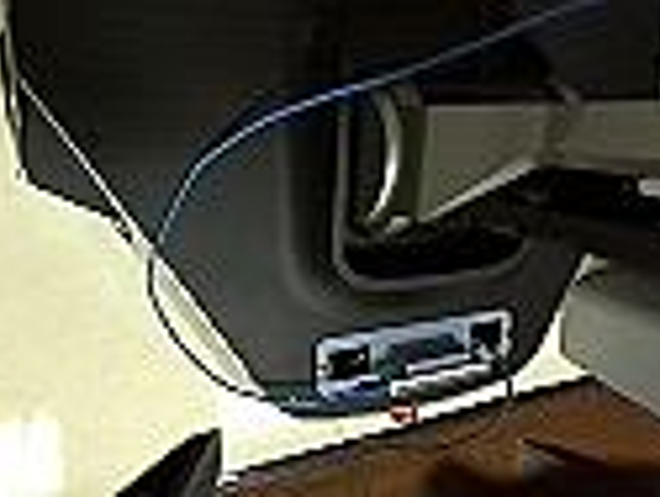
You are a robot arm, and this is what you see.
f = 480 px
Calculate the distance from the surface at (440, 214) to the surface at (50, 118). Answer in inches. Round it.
Roughly 11 inches.
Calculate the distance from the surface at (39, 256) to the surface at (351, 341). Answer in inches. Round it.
Roughly 18 inches.
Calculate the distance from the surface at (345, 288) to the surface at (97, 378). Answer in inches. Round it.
Roughly 19 inches.
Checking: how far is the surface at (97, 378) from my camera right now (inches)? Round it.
Roughly 27 inches.
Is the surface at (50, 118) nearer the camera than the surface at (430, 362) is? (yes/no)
Yes.
